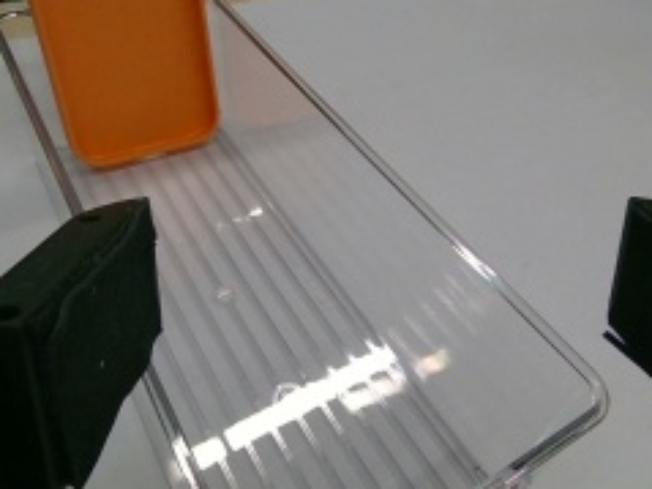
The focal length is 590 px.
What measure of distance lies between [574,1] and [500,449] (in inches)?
17.80

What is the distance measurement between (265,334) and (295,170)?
10.6 centimetres

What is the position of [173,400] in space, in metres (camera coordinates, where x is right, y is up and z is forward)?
(-0.054, -0.055, 0.214)

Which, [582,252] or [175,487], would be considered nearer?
[175,487]

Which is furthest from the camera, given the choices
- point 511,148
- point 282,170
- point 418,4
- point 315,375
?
point 418,4

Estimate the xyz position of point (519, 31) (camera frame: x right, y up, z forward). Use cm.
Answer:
(15.5, 17.0, 46.2)

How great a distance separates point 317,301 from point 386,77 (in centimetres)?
19.8

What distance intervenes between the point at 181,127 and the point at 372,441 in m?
0.183

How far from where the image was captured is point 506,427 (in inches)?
8.61

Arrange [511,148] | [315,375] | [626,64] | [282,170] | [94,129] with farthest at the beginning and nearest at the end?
[626,64]
[511,148]
[282,170]
[94,129]
[315,375]

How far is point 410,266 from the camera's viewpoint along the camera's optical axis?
10.68 inches

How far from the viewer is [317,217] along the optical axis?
0.288 metres

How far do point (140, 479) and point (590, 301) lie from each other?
0.661 ft

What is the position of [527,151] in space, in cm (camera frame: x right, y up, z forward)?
(12.0, 5.5, 34.6)

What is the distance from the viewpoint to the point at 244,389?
0.219m

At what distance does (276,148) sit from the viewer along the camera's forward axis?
32.4 cm

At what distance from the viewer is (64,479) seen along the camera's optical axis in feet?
0.239

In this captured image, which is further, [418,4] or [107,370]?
[418,4]

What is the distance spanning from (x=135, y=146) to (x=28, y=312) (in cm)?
24.2

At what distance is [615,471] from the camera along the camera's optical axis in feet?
0.692

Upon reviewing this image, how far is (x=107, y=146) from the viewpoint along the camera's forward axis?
0.289 m

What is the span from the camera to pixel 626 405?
0.231 meters

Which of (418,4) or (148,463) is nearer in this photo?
(148,463)
